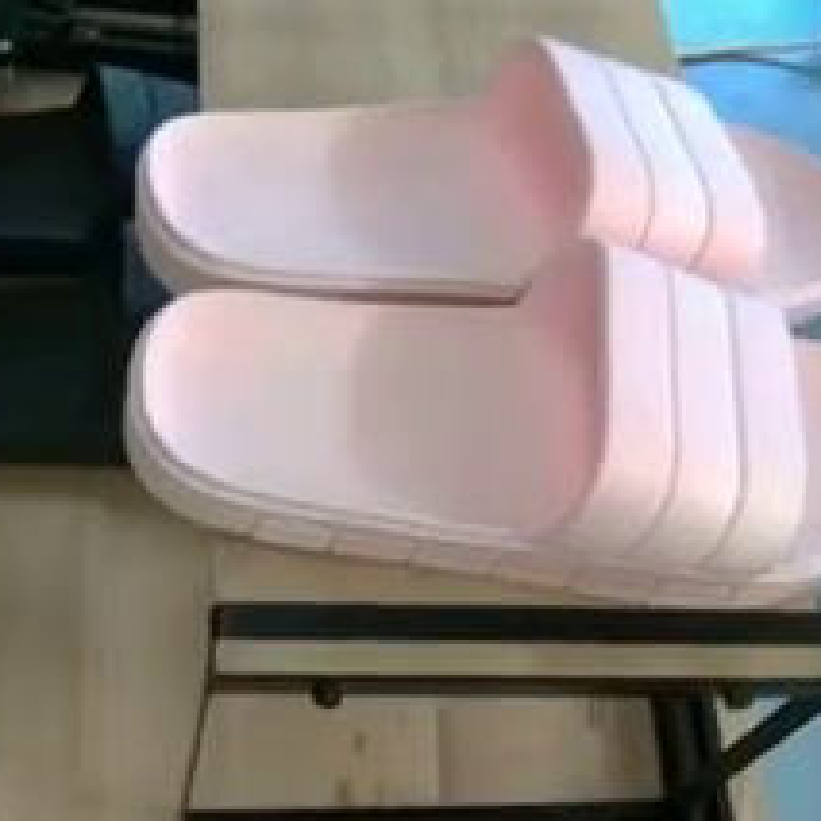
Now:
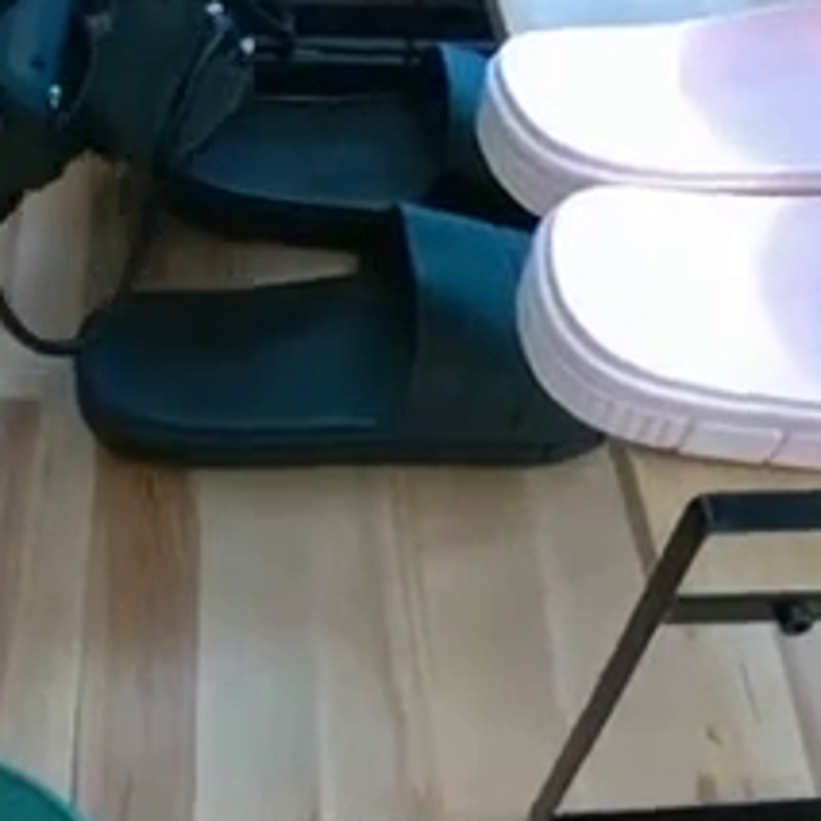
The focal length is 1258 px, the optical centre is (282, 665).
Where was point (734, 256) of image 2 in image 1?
[322, 366]
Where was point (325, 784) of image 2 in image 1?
[1, 771]
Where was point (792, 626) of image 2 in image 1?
[325, 702]
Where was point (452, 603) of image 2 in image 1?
[144, 607]
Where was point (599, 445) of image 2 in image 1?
hidden
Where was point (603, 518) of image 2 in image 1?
hidden
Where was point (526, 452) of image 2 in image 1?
hidden
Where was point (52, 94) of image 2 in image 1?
moved
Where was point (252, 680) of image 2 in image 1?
out of view
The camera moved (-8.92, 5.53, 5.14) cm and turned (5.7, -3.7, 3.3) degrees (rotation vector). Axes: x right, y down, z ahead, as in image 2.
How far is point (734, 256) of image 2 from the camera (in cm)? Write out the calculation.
Match in image 1: (322, 366)
Lens distortion: small
With the camera's turn undone = (322, 366) rotated by (-5.7, 3.7, -3.3) degrees = (389, 491)
Disparity in x = 389 - 734 = -345 px
Pixels from centre = 389 - 282 = 107 px
Depth = (focal length * move right - pixels from centre * move ahead) / disparity = (1258 * (-8.92) - 107 * 5.14) / (-345) = (-11221.36 - 549.98) / (-345) = -11771.34 / (-345) = 34.1 cm
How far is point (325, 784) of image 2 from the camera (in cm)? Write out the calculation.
Match in image 1: (1, 771)
Lens distortion: small
With the camera's turn undone = (1, 771) rotated by (-5.7, 3.7, -3.3) degrees = (92, 910)
Disparity in x = 92 - 325 = -233 px
Pixels from centre = 92 - 282 = -190 px
Depth = (focal length * move right - pixels from centre * move ahead) / disparity = (1258 * (-8.92) - (-190) * 5.14) / (-233) = (-11221.36 - (-976.6)) / (-233) = -10244.76 / (-233) = 44.0 cm
